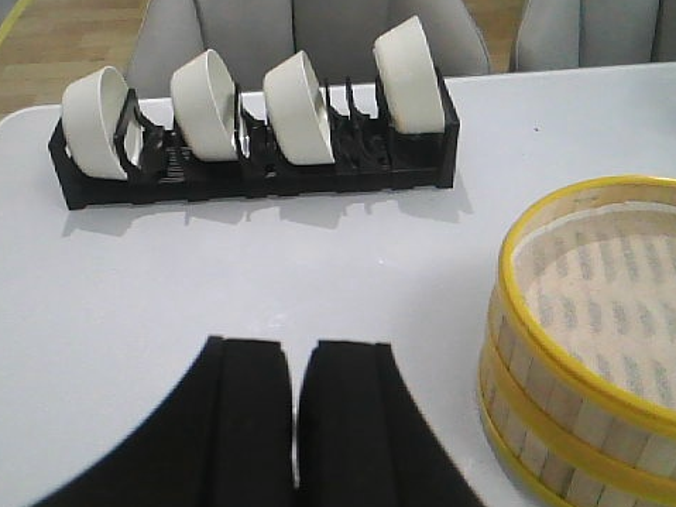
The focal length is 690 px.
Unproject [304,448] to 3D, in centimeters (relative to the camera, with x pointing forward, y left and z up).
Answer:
(9.2, 0.5, -2.6)

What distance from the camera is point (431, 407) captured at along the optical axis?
523 millimetres

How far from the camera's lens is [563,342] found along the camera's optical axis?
44.9cm

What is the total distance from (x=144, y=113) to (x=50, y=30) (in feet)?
8.059

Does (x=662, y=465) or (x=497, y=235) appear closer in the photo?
(x=662, y=465)

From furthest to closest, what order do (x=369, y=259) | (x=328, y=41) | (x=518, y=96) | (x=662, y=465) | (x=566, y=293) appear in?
1. (x=328, y=41)
2. (x=518, y=96)
3. (x=369, y=259)
4. (x=566, y=293)
5. (x=662, y=465)

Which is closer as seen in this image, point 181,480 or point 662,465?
point 181,480

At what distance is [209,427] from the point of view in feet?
0.291

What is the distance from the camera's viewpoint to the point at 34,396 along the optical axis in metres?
0.531

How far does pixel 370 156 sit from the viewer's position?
711 mm

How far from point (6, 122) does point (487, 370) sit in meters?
0.663

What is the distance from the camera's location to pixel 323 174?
2.299ft

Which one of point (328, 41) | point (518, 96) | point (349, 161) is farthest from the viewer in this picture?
point (328, 41)

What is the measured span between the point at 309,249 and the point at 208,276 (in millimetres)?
99

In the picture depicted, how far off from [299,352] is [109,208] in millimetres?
281

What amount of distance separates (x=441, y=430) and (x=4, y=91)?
251.7 centimetres

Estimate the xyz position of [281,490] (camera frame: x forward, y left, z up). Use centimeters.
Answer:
(8.1, 0.7, -2.7)

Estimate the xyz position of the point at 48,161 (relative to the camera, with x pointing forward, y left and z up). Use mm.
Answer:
(770, 329, 104)

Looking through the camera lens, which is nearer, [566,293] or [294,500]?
[294,500]

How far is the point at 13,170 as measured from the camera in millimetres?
757

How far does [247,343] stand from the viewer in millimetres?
112

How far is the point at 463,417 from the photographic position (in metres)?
0.517

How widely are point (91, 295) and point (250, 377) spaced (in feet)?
1.806
